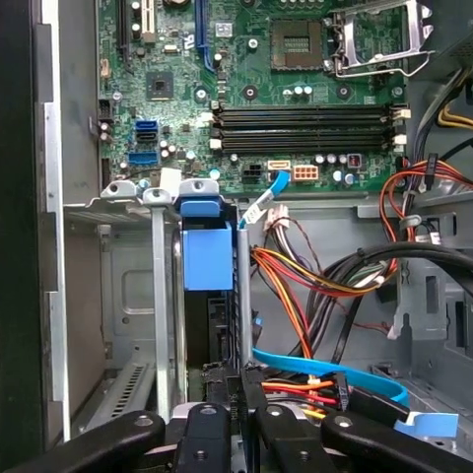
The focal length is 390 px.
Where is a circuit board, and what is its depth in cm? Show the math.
Pixel: (249, 64)
Edges: (99, 97), (404, 97)
Span in the image = 404 - 99 = 305 px
Actual span: about 24.4 cm
Distance from the camera = focal length * actual span / span in the image = 390 * 24.4 / 305 = 31.2 cm
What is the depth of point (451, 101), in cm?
32.1
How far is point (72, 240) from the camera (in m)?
0.244
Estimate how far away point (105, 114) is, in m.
0.301
